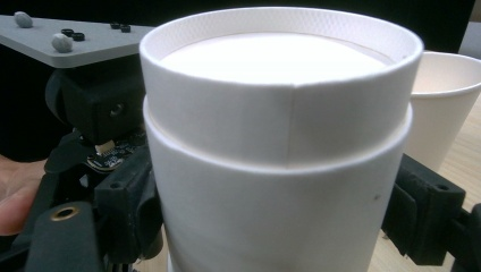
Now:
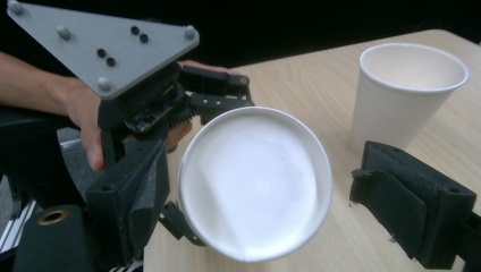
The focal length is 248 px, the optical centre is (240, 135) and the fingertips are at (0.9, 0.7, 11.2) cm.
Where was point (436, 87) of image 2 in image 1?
[463, 87]
